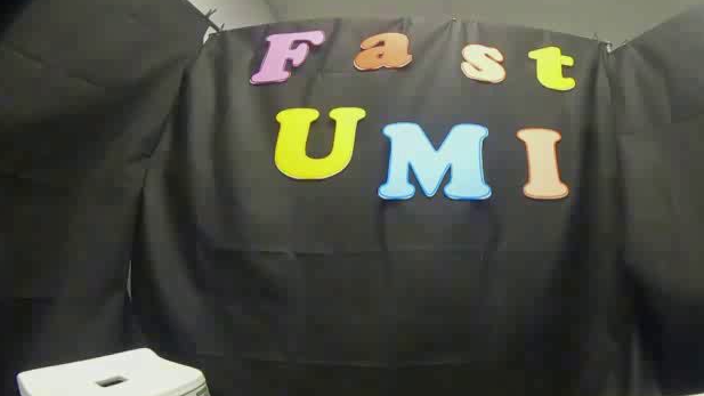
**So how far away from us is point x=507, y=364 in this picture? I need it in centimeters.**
around 96.6 cm

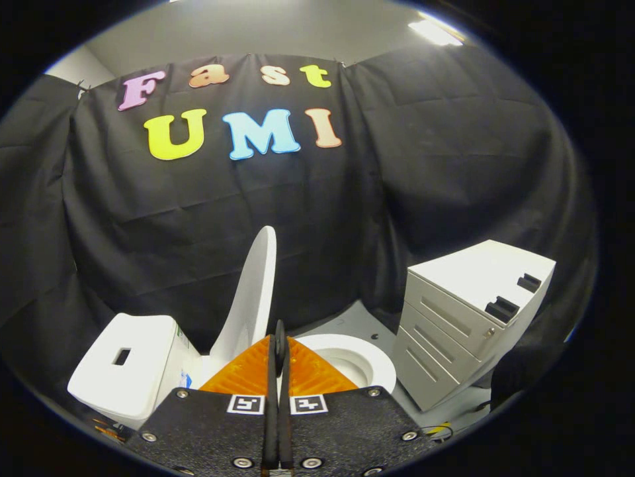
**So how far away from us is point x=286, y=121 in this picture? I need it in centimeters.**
around 100.3 cm

